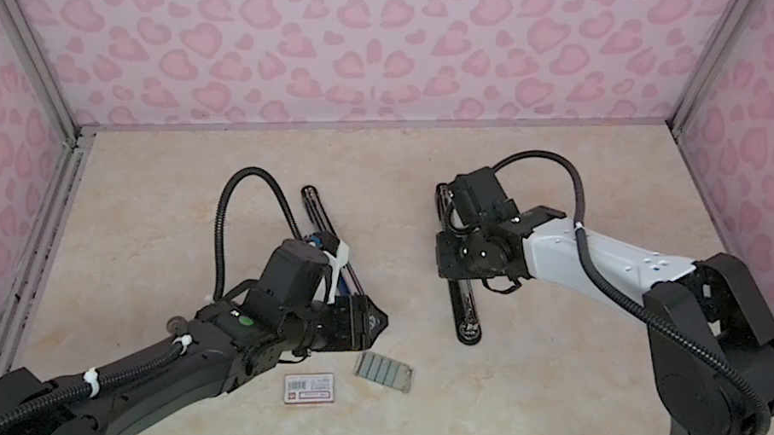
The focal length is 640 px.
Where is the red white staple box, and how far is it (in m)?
(299, 388), 0.888 m
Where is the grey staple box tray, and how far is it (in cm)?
(384, 370), 91.8 cm
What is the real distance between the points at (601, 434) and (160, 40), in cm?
92.0
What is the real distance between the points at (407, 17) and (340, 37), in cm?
12.2
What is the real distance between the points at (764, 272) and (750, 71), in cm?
33.6
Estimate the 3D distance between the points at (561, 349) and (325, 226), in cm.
40.7
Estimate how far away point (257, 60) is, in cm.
114.7
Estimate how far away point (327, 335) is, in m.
0.754
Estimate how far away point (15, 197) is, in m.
1.092
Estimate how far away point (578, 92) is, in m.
1.219
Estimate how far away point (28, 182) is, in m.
1.134
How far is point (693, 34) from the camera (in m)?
1.121
